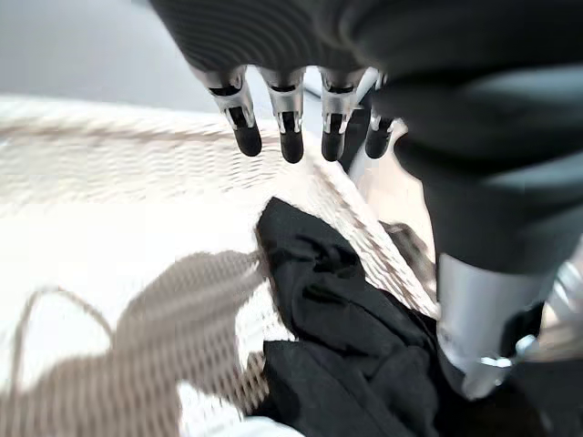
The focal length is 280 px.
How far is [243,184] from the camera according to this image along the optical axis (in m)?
0.300

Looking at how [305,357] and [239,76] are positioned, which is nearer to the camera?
[239,76]

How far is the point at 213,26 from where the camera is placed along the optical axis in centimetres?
6.7

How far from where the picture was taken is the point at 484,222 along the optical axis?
0.061m

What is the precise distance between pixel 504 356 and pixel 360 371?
0.346 ft

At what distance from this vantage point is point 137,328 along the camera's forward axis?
192 millimetres

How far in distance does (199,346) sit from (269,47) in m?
0.193

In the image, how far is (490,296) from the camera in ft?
0.239

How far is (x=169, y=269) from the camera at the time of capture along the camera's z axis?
0.746 ft

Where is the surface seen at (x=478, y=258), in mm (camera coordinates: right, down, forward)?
(43, 5, 68)

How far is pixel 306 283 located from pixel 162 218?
136 mm

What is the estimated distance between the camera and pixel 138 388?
169 millimetres

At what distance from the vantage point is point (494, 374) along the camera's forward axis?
9.0cm

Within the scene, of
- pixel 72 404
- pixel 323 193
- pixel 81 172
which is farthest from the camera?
pixel 323 193

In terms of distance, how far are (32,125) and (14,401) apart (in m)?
0.156

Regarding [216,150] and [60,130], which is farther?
[216,150]

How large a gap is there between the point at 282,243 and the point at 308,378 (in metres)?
0.118

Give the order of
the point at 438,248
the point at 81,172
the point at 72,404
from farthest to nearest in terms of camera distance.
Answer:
the point at 81,172 > the point at 72,404 > the point at 438,248

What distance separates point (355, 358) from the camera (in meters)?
0.193

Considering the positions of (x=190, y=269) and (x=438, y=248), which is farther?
(x=190, y=269)

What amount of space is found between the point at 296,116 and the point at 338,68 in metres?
0.058

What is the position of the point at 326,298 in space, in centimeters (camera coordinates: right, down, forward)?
(2.3, 5.0, 22.5)

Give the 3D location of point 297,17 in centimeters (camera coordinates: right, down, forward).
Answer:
(0.0, -4.7, 6.2)
